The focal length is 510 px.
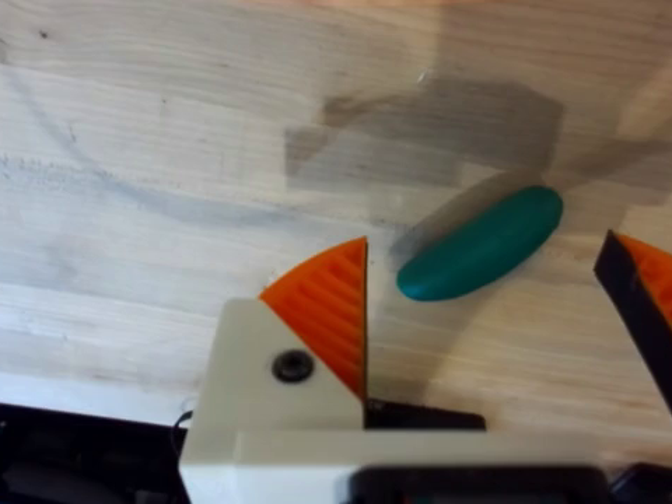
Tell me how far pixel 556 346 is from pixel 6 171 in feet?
1.042

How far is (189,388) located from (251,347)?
0.258m

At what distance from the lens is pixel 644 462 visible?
0.352 metres

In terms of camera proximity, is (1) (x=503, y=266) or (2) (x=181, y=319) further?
(2) (x=181, y=319)

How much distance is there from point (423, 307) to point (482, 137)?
10.5 centimetres

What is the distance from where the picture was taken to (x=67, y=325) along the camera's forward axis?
12.94 inches

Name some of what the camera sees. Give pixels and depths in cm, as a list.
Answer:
- vegetable (483, 244): 24.1 cm

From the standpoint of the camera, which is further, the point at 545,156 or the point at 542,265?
the point at 542,265

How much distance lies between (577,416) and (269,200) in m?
0.247

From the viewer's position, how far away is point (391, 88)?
0.225 m

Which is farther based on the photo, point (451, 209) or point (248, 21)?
point (451, 209)

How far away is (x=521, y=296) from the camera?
282mm

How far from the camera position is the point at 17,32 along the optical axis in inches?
8.99

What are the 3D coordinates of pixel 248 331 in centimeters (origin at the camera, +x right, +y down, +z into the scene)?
(-2.1, 1.9, 12.2)

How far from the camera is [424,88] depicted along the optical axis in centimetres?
22.3

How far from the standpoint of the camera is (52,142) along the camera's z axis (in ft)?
0.841

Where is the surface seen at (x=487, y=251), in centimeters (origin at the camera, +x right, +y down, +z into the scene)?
(7.3, 0.0, 24.1)

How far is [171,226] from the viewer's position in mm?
278
